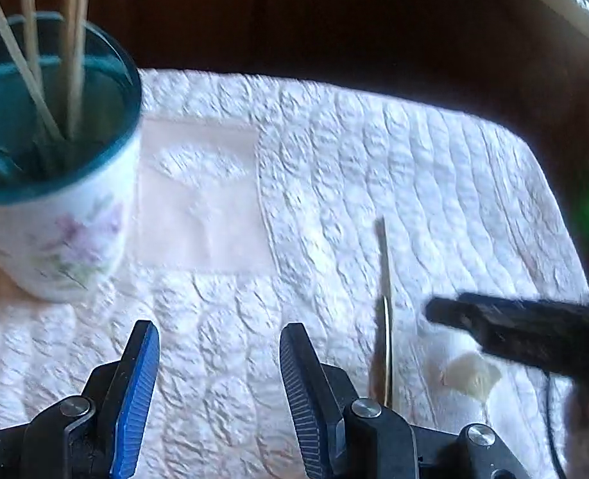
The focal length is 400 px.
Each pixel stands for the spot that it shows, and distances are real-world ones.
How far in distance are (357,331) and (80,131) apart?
0.235 metres

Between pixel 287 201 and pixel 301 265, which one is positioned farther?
pixel 287 201

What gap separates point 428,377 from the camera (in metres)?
0.283

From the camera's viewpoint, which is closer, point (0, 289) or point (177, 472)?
point (177, 472)

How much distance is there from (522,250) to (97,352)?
43.1cm

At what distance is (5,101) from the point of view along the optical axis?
6.89 inches

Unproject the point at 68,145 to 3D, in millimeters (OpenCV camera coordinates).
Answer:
(-132, -57, 202)

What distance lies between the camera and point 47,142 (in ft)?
0.647

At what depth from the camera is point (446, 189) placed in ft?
1.331

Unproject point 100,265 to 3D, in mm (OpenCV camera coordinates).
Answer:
(-109, 15, 204)

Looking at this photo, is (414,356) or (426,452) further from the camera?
(414,356)

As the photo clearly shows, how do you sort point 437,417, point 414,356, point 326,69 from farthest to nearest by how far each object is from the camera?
point 326,69 > point 414,356 > point 437,417

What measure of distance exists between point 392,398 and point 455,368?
69mm

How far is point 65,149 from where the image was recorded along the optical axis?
0.202 metres

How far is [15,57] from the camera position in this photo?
15.7cm

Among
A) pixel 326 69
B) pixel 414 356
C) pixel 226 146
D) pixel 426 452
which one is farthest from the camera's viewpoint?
pixel 326 69

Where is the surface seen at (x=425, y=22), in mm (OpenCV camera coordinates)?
(371, -561, 899)

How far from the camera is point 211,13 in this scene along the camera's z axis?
71.9cm

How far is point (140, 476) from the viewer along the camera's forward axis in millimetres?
183

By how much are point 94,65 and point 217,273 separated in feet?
0.538

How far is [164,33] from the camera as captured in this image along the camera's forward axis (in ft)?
2.339

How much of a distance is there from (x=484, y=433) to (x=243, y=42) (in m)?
0.897

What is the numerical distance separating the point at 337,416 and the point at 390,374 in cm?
21.2
